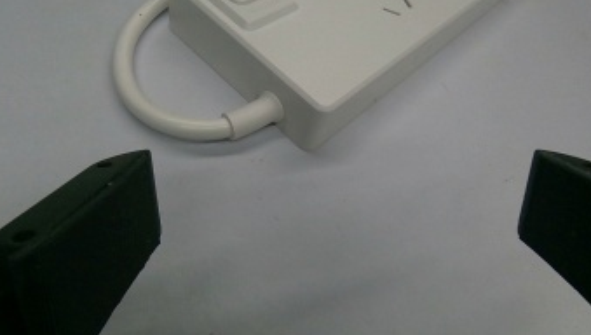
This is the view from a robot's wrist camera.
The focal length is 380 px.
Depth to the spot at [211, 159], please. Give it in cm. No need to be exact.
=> Roughly 14cm from the viewpoint.
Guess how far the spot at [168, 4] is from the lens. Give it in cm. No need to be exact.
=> I'd say 17cm.
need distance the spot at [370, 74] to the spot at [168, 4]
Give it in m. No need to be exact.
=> Roughly 0.10m in a straight line.
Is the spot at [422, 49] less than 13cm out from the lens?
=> No
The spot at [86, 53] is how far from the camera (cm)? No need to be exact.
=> Somewhere near 15cm.
